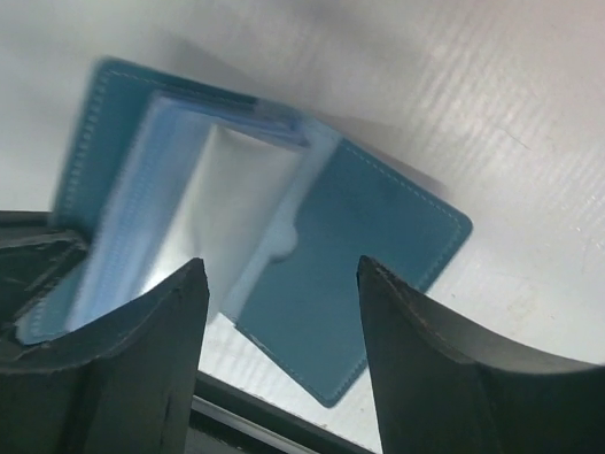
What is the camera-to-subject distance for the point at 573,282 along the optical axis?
204 mm

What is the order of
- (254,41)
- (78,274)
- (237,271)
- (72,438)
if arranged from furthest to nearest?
1. (237,271)
2. (254,41)
3. (78,274)
4. (72,438)

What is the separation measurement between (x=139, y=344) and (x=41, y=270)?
0.061m

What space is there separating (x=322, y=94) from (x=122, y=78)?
7.9 cm

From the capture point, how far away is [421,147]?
181mm

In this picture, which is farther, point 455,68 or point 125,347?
point 455,68

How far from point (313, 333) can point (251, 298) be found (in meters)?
0.033

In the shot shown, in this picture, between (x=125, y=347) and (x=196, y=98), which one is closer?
(x=125, y=347)

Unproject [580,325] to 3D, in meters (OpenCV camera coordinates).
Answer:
(0.129, 0.046, 0.213)

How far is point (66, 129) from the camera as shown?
0.183 m

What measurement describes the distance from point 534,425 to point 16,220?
0.123 metres

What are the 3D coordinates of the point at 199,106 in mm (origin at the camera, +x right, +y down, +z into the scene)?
(-31, -36, 132)

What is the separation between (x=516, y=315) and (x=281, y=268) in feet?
0.367

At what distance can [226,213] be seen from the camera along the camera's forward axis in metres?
0.159

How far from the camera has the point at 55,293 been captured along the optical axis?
13.3 cm

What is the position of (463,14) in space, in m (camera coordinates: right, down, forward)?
(0.058, -0.077, 0.161)

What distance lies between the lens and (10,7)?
0.164 meters

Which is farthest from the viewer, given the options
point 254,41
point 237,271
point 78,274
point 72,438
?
point 237,271

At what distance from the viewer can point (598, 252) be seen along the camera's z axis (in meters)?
0.198

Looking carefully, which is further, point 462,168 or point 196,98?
point 462,168

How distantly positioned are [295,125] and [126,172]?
7.2cm

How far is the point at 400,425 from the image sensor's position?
9.7 cm

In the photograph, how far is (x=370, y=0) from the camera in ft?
0.524
